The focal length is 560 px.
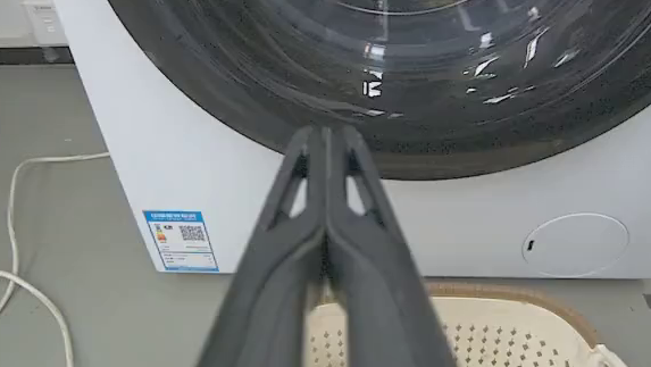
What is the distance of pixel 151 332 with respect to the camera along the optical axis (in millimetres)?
696

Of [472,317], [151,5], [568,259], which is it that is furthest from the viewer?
[568,259]

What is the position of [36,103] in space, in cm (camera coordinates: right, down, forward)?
(-56.7, -15.6, 108.6)

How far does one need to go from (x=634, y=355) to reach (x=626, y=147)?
256 millimetres

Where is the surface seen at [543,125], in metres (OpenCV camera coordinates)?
(0.178, -0.047, 0.448)

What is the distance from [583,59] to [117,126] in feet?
1.407

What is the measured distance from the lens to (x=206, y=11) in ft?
1.420

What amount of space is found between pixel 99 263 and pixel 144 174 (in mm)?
247

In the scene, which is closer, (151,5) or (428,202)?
(151,5)

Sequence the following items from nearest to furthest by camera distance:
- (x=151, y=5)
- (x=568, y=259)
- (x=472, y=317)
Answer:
(x=151, y=5), (x=472, y=317), (x=568, y=259)

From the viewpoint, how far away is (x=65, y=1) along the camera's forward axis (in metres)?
0.456

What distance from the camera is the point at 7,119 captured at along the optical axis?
105.5 centimetres

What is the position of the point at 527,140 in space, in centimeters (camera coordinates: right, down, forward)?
(16.8, -3.6, 45.9)

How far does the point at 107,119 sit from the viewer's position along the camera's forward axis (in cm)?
54.5

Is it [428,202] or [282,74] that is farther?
[428,202]

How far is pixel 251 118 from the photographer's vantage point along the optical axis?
1.587 ft

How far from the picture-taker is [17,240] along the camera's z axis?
2.720 ft

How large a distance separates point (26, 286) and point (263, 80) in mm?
501

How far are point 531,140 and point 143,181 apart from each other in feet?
1.296

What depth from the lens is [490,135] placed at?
0.462 m

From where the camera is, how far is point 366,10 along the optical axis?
0.487m

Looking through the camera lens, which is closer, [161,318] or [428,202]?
[428,202]

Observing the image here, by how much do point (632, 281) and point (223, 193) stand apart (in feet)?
1.671
